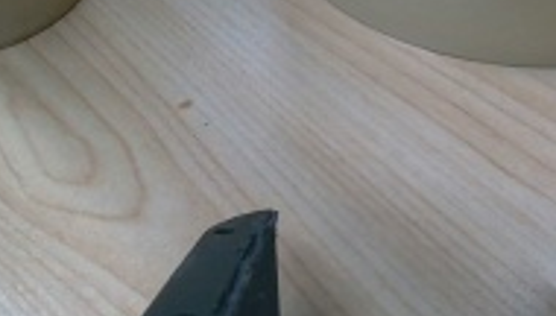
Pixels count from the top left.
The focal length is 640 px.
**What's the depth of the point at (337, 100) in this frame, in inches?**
Depth: 5.4 in.

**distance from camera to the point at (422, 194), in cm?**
It's roughly 11.9 cm from the lens.

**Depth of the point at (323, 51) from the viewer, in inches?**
Its depth is about 5.7 in.

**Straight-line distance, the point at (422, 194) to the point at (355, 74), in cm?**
I'd say 3.4 cm.

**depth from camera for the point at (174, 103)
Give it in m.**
Somewhere near 0.141 m.

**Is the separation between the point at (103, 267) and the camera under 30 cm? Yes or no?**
yes

